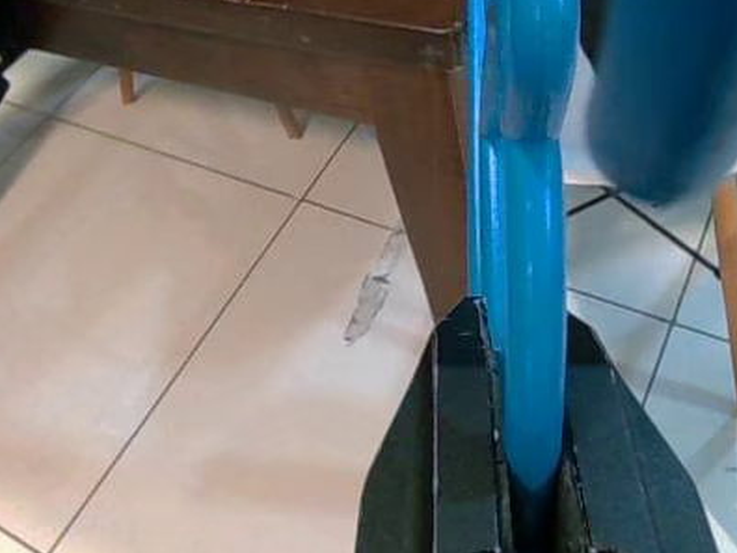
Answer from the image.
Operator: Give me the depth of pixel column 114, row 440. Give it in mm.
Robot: 1007 millimeters.
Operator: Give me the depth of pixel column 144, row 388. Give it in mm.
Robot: 1036 millimeters.
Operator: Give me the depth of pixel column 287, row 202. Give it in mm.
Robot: 1160 millimeters.
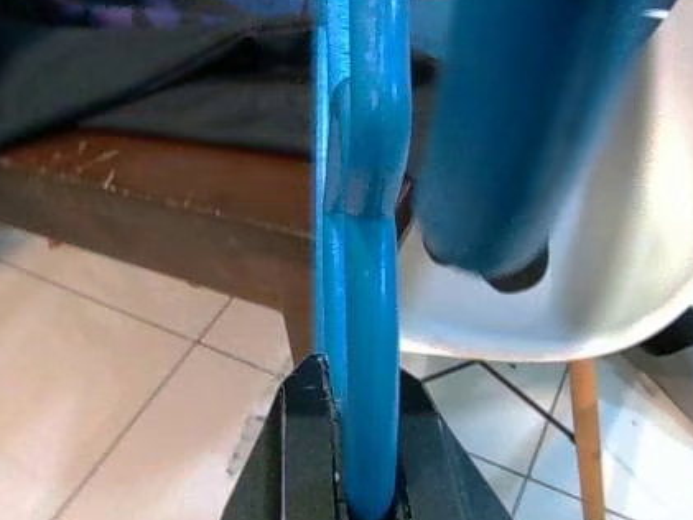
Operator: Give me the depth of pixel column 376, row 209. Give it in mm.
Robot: 73 millimeters.
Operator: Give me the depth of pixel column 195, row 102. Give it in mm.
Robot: 310 millimeters.
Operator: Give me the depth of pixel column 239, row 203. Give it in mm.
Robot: 271 millimeters.
